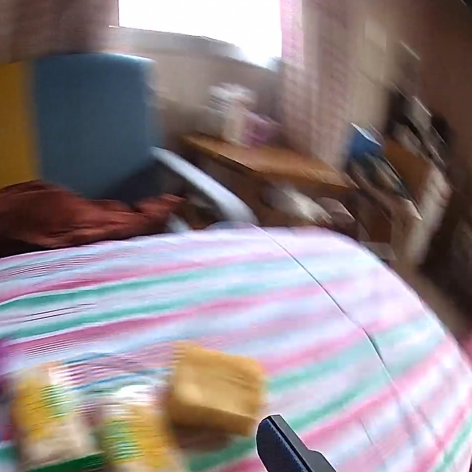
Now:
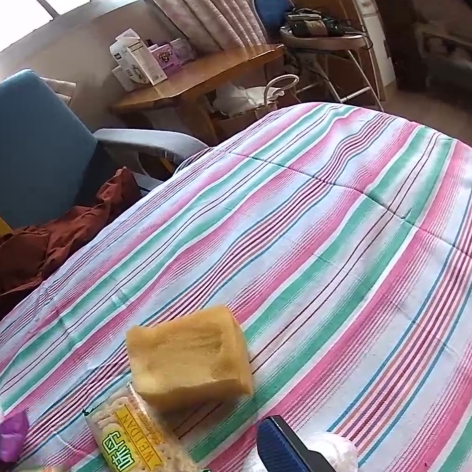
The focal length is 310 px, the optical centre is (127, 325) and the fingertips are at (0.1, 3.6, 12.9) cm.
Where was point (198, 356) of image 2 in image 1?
[231, 389]
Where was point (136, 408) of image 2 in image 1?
[153, 408]
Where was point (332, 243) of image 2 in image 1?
[334, 359]
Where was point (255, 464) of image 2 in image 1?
out of view
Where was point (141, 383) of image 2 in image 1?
[186, 390]
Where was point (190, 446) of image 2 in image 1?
[186, 459]
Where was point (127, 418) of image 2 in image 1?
[141, 414]
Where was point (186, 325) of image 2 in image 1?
[230, 361]
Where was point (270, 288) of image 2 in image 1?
[278, 366]
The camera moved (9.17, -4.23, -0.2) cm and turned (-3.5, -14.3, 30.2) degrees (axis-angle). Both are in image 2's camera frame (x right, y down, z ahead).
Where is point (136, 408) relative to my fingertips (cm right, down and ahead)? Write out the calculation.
Same point in image 1: (153, 408)
Lens distortion: small
Without the rotation = (153, 408) rotated by (3.5, 14.3, -30.2) degrees = (266, 347)
Parallax in x = 266 - 136 = 130 px
Pixels from centre = 266 - 127 = 139 px
Depth = (focal length * move right - pixels from centre * move ahead) / parallax = (310 * 9.17 - 139 * (-0.2)) / 130 = (2842.7 - (-27.8)) / 130 = 2870.5 / 130 = 22.1 cm
Right of the camera ≈ 0.7 cm
Down from the camera ≈ 6.1 cm
Offset = (right, down, depth) - fingertips = (0.7, 6.1, 22.1) - (0.1, 3.6, 12.9) = (0.6, 2.5, 9.2) cm
Between the fingers? no
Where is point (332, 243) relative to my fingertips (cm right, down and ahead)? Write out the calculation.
Same point in image 1: (334, 359)
Lens distortion: too large to triangulate
Depth by eye ≈ 22.2 cm
Right of the camera ≈ 18.1 cm
Down from the camera ≈ -7.3 cm
Offset = (right, down, depth) - fingertips = (18.1, -7.3, 22.2) - (0.1, 3.6, 12.9) = (18.0, -10.9, 9.3) cm
Between the fingers? no
